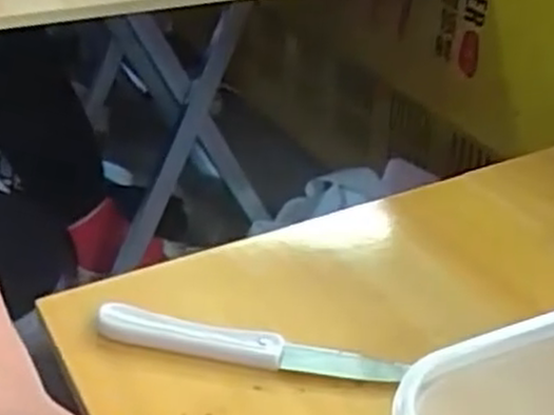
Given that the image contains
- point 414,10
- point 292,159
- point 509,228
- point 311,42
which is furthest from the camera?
point 292,159

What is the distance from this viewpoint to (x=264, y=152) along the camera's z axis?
173.3 cm

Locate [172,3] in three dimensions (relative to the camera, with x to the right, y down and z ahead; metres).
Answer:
(-0.099, -0.194, 0.765)

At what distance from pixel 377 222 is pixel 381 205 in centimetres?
1.3

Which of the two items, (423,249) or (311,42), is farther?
(311,42)

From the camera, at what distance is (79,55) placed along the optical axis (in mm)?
1613

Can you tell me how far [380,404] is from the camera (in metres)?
0.373

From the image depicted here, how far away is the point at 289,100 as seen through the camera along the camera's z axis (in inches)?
61.29

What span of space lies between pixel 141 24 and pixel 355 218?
2.025ft

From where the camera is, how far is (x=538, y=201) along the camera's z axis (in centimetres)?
52.3

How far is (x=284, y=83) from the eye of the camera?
154.2 cm

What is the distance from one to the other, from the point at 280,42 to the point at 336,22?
0.729 ft

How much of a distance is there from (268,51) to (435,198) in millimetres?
1039

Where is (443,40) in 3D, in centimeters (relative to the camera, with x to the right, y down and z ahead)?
(21.3, -21.4, 103.3)

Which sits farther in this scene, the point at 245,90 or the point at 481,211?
the point at 245,90

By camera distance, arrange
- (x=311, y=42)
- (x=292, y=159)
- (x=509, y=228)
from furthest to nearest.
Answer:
(x=292, y=159) > (x=311, y=42) > (x=509, y=228)

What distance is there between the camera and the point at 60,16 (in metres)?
0.739

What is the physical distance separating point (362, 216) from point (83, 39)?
45.56 inches

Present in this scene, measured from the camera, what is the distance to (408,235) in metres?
0.511

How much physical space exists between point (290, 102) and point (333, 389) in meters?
1.214

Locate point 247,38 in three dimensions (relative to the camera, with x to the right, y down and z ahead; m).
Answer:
(-0.057, -0.325, 1.550)

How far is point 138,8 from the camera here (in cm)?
75.8
